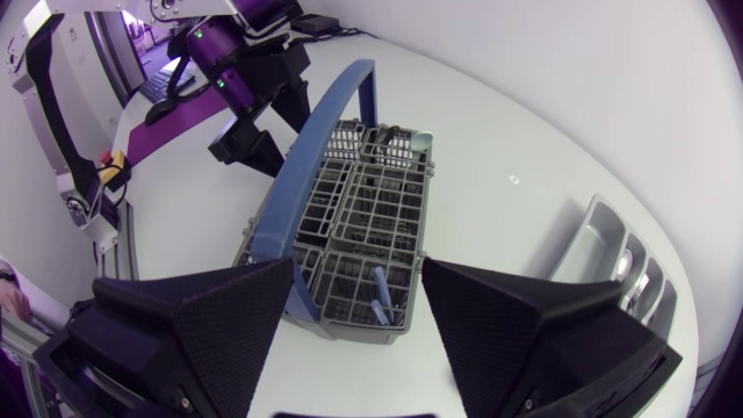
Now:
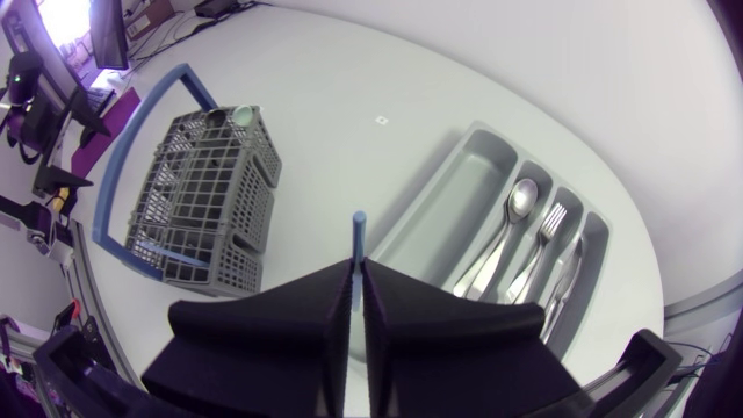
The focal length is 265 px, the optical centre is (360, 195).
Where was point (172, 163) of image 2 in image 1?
[324, 169]
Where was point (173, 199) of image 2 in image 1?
[333, 216]
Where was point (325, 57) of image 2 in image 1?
[448, 103]
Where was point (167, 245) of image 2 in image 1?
[328, 275]
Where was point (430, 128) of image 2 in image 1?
[552, 194]
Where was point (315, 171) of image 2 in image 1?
[456, 217]
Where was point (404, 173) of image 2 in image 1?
[536, 234]
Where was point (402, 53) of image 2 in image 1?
[518, 116]
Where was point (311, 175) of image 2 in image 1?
[453, 222]
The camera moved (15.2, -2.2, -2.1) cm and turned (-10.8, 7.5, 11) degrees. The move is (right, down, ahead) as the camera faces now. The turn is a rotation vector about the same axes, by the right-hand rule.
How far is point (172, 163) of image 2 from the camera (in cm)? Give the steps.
In image 1: (324, 169)
Lens distortion: too large to triangulate
Estimated depth ≈ 26.0 cm
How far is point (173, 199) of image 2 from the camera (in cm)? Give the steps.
In image 1: (333, 216)
Lens distortion: too large to triangulate
Estimated depth ≈ 23.6 cm
